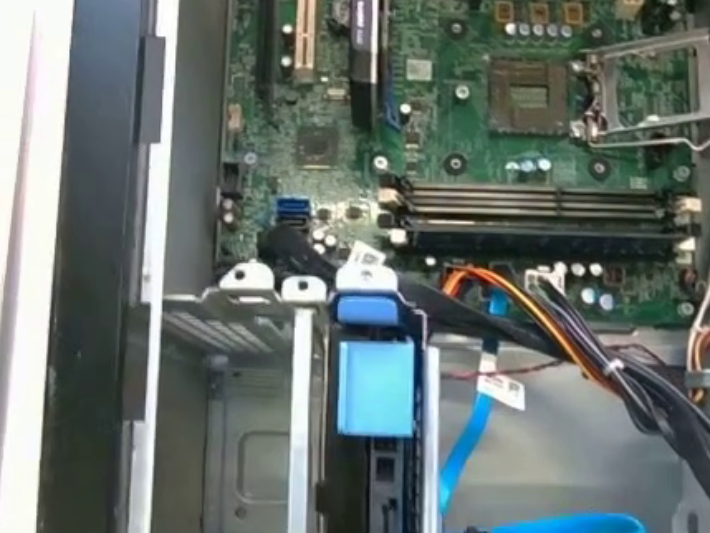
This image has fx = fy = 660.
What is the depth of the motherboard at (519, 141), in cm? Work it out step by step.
Actual span ≈ 23.5 cm
Edges: (224, 141), (684, 141)
Span in the image = 684 - 224 = 460 px
Depth = focal length * actual span / span in the image = 660 * 23.5 / 460 = 33.7 cm
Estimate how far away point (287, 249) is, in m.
0.282
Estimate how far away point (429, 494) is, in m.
0.195
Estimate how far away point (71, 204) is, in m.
0.172
